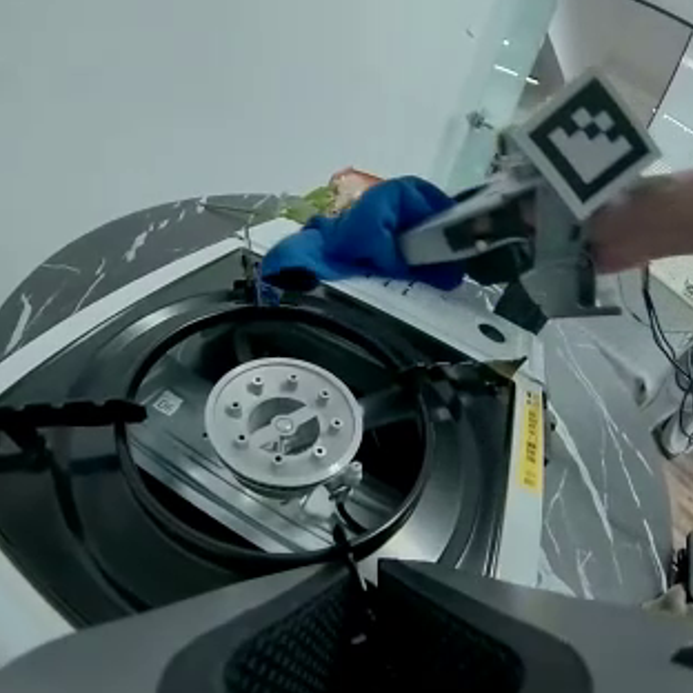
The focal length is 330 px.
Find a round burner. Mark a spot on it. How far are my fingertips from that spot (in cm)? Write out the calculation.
Where the fingertips would meet: pixel (378, 542), depth ~ 11.0 cm
Round burner: pixel (280, 423), depth ~ 14.0 cm
Forward = object depth - fingertip depth = 14.0 - 11.0 = 3.0 cm
Right of the fingertips ~ -4.0 cm
Down from the fingertips ~ -3.9 cm
Total distance = sqrt(forward**2 + right**2 + down**2) = sqrt(3.0**2 + (-4.0)**2 + (-3.9)**2) = 6.3 cm
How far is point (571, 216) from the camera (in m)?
0.165
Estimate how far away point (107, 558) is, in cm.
8.7
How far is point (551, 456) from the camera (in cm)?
28.9
